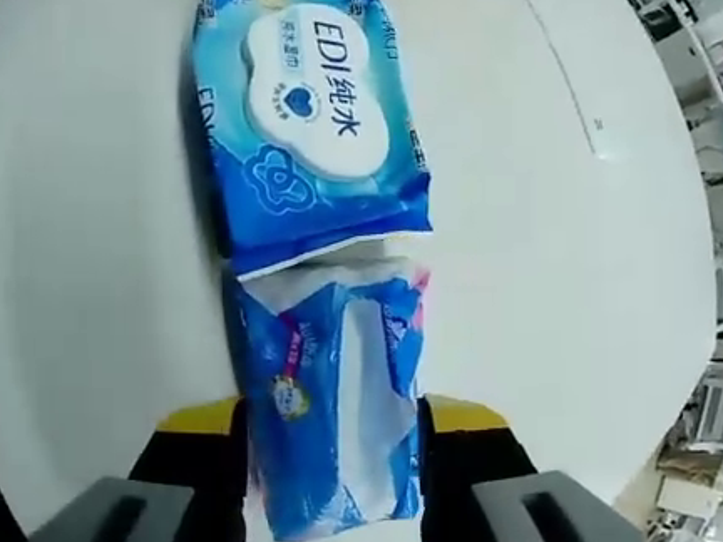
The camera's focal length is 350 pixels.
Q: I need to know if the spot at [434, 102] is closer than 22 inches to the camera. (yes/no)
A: Yes
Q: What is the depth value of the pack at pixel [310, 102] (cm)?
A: 15.1 centimeters
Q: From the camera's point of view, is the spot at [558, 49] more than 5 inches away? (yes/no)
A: Yes
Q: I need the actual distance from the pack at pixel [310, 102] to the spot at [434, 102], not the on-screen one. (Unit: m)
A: 0.115 meters
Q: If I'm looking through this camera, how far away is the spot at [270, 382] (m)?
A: 0.134 meters
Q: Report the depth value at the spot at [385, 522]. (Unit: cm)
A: 19.8 centimeters
